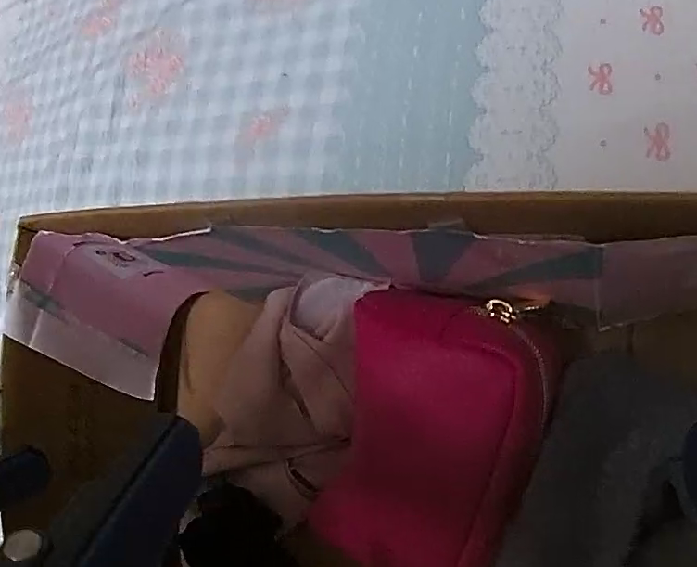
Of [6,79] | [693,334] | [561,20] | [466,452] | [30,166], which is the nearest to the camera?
[466,452]

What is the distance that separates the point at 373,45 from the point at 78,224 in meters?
0.150

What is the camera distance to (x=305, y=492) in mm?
213

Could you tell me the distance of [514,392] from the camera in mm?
135

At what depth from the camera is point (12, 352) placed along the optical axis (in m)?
0.209

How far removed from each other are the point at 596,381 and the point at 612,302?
28 mm

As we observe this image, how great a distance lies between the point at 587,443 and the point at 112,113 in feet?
1.029

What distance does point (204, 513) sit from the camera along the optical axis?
209 mm

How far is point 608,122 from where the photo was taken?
19.6cm

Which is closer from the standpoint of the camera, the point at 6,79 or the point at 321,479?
the point at 321,479

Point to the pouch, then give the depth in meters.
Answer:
(438, 453), 0.145 meters

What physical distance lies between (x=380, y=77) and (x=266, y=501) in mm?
184

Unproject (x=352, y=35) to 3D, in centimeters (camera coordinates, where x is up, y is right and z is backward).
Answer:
(11.5, -0.1, -25.1)

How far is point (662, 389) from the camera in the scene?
12.5 cm

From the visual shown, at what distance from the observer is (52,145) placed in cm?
34.6

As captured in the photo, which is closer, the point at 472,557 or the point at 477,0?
the point at 472,557

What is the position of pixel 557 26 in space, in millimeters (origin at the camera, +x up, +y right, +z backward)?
(107, 84, -209)

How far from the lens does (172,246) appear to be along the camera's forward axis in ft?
0.604
